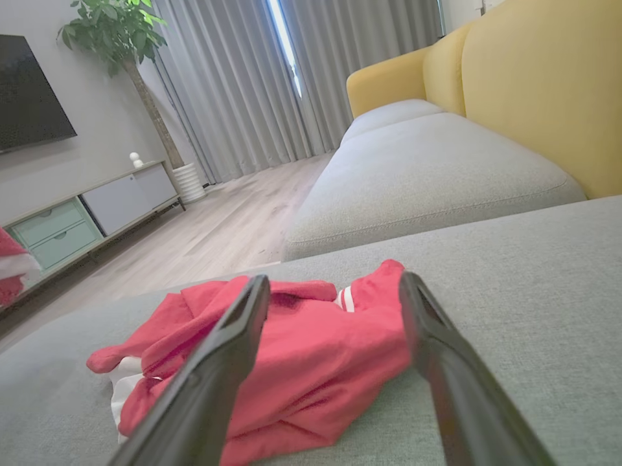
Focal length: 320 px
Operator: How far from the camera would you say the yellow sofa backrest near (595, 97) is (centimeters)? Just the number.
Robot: 47
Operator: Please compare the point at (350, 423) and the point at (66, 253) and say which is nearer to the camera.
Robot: point at (350, 423)
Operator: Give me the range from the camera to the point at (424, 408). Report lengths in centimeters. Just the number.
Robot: 18
